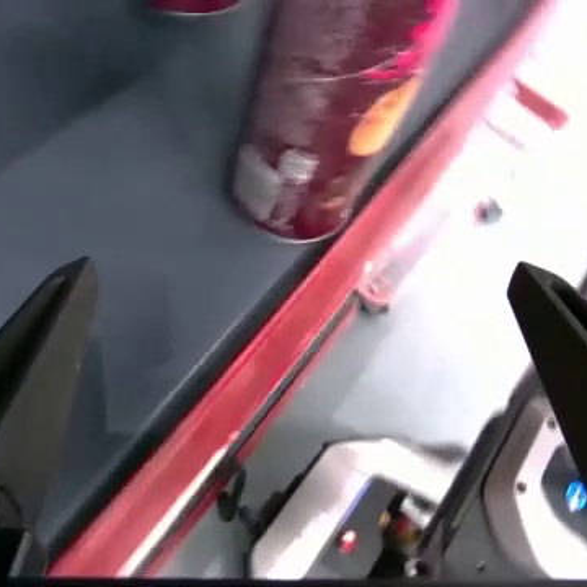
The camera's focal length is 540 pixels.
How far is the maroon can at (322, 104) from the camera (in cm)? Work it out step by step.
Actual size ~ 6.0 cm
Edge pixels: (256, 85), (398, 127)
Size in the image = sqrt((398 - 256)**2 + (127 - 85)**2) = 148 px
Distance = focal length * actual size / size in the image = 540 * 6.0 / 148 = 21.9 cm
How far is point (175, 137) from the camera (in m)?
0.286
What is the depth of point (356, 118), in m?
0.203
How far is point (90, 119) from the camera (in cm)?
28.1
